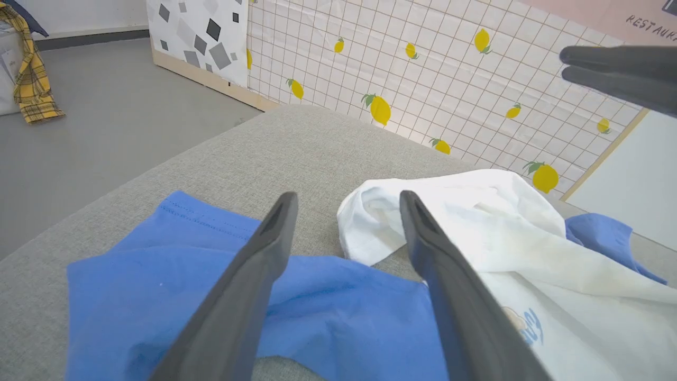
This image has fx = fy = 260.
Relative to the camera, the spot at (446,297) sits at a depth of 6.7 centimetres.
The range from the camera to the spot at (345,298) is 17.3 centimetres.
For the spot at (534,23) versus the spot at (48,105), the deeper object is the spot at (48,105).
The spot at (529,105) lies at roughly 73.3 centimetres from the camera.
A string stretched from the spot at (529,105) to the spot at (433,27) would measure 35.3 centimetres.
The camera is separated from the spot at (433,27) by 73.0 centimetres.
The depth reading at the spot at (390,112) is 90.1 centimetres.
